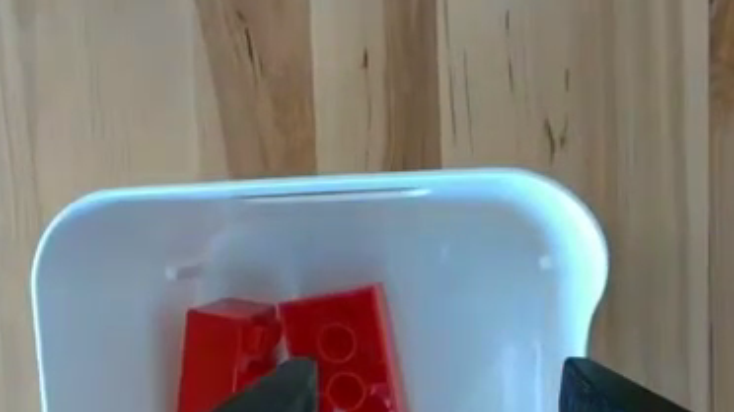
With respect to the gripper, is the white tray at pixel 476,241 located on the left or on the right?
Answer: Right
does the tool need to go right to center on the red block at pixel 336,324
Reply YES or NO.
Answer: NO
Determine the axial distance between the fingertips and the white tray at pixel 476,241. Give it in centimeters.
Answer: 11.8 centimeters
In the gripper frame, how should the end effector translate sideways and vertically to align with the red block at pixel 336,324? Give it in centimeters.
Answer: Left 2.8 centimeters, down 2.9 centimeters
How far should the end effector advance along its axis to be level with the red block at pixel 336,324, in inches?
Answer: 3.7 inches
